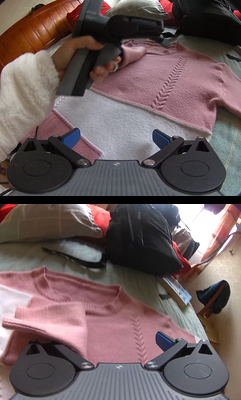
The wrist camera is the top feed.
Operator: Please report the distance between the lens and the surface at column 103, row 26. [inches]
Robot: 5.6 in, roughly.
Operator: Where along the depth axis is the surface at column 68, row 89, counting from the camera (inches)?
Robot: Maybe 6.0 in.
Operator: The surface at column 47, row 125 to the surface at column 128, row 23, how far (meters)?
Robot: Approximately 0.277 m.
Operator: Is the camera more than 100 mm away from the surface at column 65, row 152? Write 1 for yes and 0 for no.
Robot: 0
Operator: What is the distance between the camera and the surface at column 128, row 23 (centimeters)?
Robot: Looks like 13.4 cm.
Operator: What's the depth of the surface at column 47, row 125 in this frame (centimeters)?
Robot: It's 23.6 cm away.
